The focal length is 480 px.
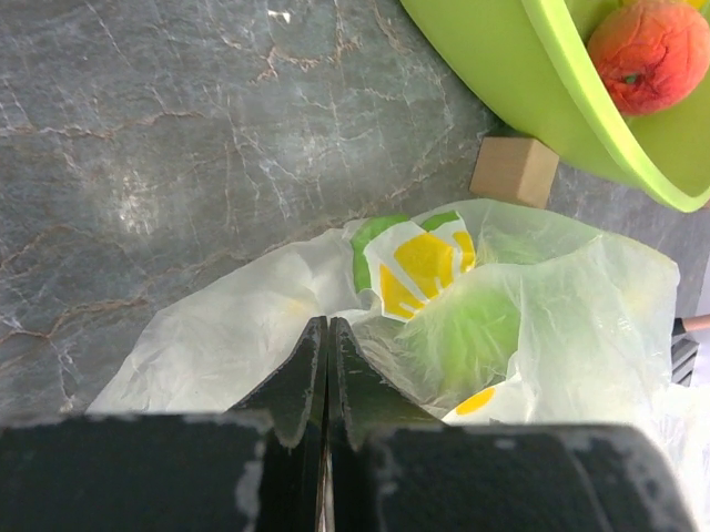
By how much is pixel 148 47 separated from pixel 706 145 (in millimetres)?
310

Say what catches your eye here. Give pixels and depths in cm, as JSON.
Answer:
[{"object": "green fruit", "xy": [467, 333], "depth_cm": 17.4}, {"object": "small wooden block", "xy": [515, 172], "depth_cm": 24.3}]

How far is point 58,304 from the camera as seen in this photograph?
0.141 meters

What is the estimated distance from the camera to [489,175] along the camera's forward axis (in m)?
0.254

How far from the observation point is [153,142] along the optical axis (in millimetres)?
149

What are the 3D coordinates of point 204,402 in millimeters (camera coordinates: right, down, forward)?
(-51, 46, 159)

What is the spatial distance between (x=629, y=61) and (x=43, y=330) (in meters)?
0.310

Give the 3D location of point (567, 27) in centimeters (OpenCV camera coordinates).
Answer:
(6.3, -7.1, 14.4)

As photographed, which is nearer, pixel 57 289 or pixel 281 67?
pixel 57 289

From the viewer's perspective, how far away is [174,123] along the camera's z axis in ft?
0.500

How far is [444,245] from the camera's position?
0.191 meters

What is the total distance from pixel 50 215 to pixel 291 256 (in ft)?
0.279

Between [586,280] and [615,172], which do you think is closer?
[586,280]

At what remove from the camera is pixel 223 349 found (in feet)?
0.538

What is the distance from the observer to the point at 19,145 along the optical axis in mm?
126

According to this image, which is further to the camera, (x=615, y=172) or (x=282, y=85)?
(x=615, y=172)

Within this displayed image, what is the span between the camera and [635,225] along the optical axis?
1.425 feet

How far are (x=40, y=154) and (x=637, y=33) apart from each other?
294 mm
